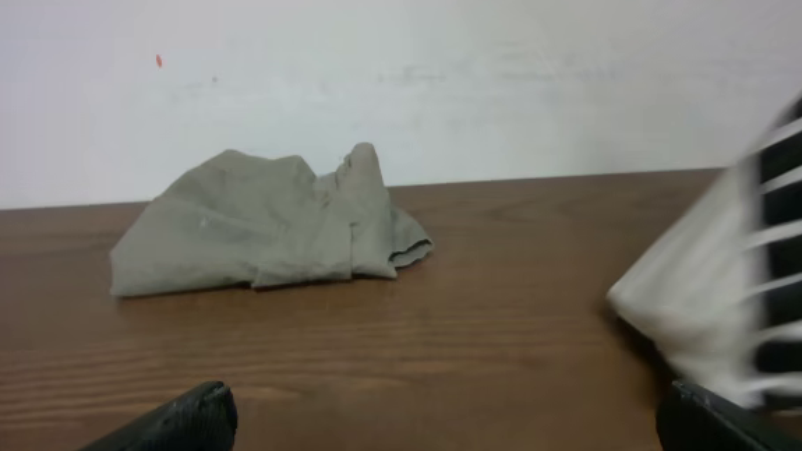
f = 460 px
Q1. Lateral offset, tool tip to the trousers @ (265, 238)? (in m)
A1. 0.172 meters left

Q2. sideways offset the T-shirt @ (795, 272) vs gripper
(in m)
A2. 0.181 meters right

Q3. How far must the jaws travel forward to reach the level of the trousers? (in m)
A3. 0.309 meters

